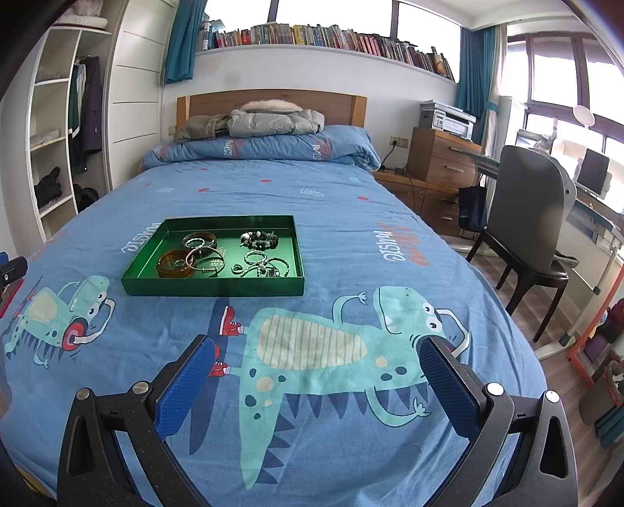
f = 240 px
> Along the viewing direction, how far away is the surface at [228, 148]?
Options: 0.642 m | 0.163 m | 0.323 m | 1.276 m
1.276 m
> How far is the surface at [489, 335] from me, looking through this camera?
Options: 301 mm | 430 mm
301 mm
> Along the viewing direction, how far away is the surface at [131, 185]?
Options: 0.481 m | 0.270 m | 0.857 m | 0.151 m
0.857 m
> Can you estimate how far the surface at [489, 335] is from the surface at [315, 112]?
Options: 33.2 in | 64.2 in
64.2 in
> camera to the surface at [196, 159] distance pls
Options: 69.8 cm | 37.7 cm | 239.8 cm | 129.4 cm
129.4 cm
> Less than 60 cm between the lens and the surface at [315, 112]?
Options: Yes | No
No
